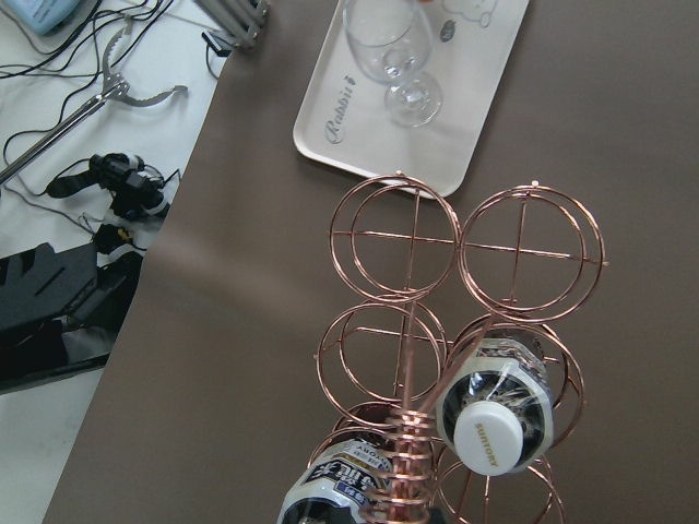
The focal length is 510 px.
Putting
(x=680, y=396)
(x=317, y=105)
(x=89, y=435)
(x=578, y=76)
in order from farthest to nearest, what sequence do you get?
(x=89, y=435) > (x=317, y=105) > (x=578, y=76) > (x=680, y=396)

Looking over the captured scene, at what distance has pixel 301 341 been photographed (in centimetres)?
62.5

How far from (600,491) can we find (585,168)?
1.136 ft

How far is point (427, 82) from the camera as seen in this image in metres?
0.599

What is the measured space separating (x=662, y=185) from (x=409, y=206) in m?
0.272

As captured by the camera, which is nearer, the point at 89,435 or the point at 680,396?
the point at 680,396

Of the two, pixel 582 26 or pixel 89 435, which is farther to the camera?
pixel 89 435

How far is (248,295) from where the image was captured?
64.7 centimetres

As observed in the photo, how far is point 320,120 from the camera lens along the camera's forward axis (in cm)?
64.2

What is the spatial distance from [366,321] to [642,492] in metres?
0.337

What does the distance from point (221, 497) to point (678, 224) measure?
24.14 inches

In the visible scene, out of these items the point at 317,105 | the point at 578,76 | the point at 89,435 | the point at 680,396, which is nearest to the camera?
the point at 680,396

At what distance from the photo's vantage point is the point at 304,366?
2.038 ft

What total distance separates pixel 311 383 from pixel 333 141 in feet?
0.988

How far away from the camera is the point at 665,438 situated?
52.1 cm

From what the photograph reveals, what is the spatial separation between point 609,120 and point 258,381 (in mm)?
510

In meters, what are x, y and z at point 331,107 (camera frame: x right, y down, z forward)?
(-0.023, -0.199, 0.641)

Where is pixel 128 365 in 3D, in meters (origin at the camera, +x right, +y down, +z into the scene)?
(-0.295, 0.133, 0.676)

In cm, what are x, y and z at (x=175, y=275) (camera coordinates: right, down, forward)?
(-23.2, 1.4, 67.3)

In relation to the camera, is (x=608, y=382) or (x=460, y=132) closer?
(x=608, y=382)

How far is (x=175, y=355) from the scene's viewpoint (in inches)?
26.06

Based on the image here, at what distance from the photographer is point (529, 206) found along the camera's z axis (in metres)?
0.561

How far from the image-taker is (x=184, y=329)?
66.3cm
